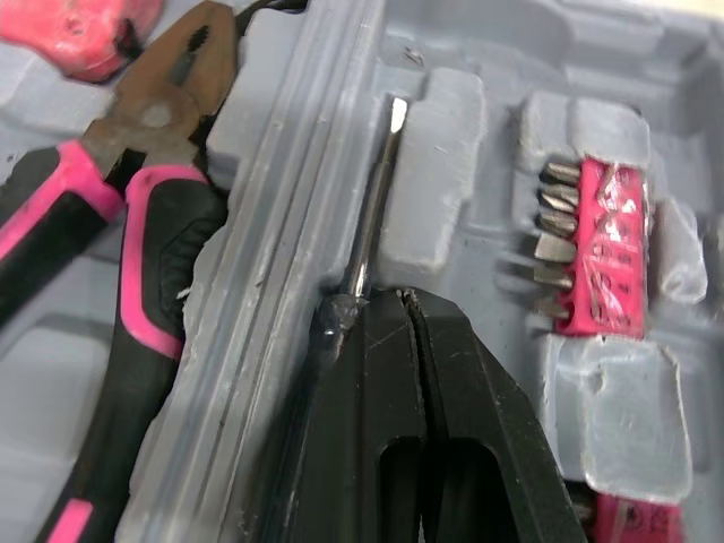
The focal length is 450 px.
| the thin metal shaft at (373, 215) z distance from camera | 108 millimeters |
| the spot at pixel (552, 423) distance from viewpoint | 93 millimeters |
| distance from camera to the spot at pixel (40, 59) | 115 millimeters |
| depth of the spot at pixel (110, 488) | 81 millimeters |
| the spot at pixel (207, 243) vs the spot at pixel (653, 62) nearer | The spot at pixel (207, 243) |
